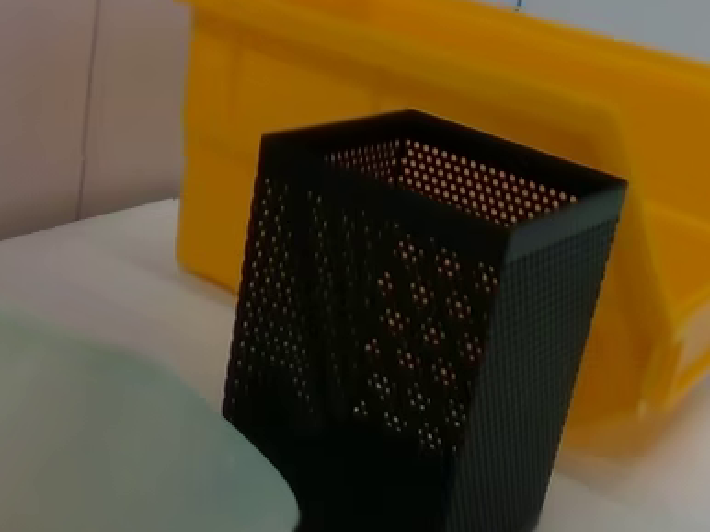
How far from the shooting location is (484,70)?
0.34 metres

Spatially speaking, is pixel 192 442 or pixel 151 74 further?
pixel 151 74

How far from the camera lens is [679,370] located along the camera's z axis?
358mm

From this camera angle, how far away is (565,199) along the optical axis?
0.981ft

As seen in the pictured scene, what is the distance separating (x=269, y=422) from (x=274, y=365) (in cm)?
1.6

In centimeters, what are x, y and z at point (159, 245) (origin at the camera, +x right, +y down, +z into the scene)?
(-8.3, -0.9, 47.7)

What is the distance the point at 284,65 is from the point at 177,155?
0.16 metres

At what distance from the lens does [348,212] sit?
25.7cm

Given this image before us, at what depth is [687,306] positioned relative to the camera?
0.34 metres

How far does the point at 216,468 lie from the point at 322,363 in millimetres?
38

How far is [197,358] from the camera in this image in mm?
390

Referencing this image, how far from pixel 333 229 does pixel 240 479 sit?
0.06 metres

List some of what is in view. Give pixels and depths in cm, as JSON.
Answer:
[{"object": "pen holder", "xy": [418, 358], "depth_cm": 25.4}, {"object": "trash can", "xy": [556, 135], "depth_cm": 33.5}]

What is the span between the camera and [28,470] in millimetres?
262

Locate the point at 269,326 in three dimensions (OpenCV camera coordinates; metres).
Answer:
(-0.021, 0.015, 0.279)

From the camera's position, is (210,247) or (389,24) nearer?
(210,247)

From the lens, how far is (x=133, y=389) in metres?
0.26
